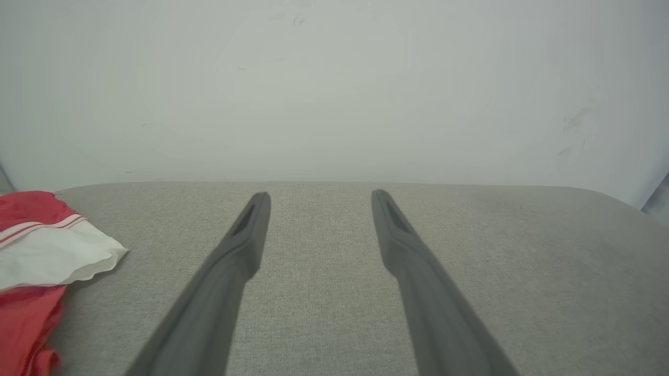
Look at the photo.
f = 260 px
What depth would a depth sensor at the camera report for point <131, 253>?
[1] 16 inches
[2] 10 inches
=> 2
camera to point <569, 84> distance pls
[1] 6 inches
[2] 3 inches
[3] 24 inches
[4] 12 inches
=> 3
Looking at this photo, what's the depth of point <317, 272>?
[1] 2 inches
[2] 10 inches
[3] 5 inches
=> 2
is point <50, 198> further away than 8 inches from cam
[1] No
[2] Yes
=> 2
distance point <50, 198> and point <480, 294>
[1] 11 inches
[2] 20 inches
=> 2
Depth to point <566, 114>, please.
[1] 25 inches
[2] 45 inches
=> 1
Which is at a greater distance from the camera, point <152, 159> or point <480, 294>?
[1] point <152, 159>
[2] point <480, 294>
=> 1
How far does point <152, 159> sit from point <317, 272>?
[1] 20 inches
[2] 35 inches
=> 1
